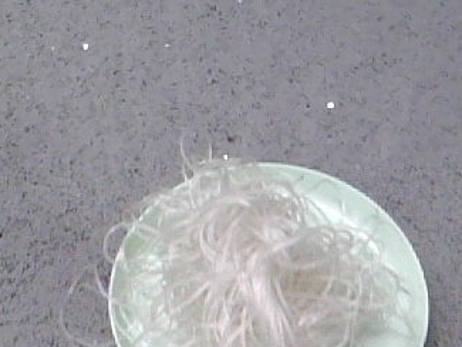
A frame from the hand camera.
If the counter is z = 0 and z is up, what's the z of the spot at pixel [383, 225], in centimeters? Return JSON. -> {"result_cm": 1.9}
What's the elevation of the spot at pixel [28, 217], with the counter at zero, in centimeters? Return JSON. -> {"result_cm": 0.0}
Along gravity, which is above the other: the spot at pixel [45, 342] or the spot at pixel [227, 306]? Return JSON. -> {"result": "spot at pixel [227, 306]"}
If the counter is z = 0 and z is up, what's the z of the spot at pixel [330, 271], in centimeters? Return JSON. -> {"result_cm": 7.0}
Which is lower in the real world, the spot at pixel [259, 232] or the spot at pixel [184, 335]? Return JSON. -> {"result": "spot at pixel [184, 335]"}
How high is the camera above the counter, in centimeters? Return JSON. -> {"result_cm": 38.0}
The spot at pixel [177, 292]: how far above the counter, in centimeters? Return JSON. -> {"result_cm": 3.7}
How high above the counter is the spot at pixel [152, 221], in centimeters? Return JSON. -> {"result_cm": 1.9}
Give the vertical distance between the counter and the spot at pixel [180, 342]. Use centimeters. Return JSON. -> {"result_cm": 1.8}
